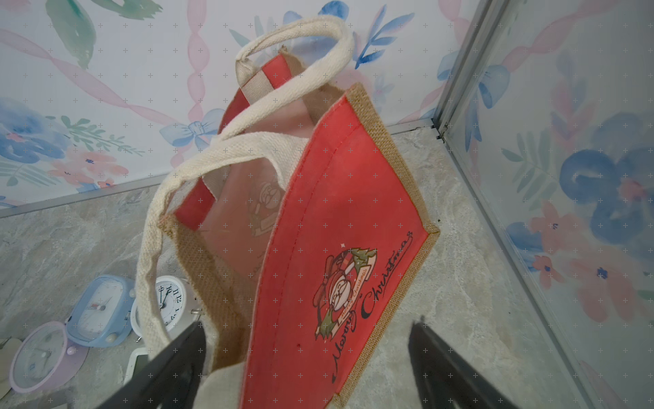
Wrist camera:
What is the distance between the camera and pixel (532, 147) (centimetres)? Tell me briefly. Measured from the camera, pixel (532, 147) is 32.2 cm away.
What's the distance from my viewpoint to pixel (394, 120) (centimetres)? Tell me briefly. The depth of pixel (394, 120) is 51.2 cm.
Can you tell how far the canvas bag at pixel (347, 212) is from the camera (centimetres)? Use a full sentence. The range from the camera to the canvas bag at pixel (347, 212) is 20.8 cm.
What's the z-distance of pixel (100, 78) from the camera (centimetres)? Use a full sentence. The estimated depth of pixel (100, 78) from the camera is 35.6 cm.
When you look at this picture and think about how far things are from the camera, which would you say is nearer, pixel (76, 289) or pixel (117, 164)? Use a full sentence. In this photo, of pixel (76, 289) and pixel (117, 164), the one closer to the camera is pixel (76, 289).
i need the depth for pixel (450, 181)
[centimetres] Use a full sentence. From the viewpoint of this photo, pixel (450, 181) is 43.5 cm away.
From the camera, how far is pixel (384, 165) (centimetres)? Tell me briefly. From the lens, pixel (384, 165) is about 21.1 cm away.
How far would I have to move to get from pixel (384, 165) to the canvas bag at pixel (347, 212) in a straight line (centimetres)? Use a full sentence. The real-world distance between pixel (384, 165) and the canvas bag at pixel (347, 212) is approximately 5.3 cm.
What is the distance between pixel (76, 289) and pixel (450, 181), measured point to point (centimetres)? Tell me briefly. Pixel (76, 289) and pixel (450, 181) are 71.7 cm apart.
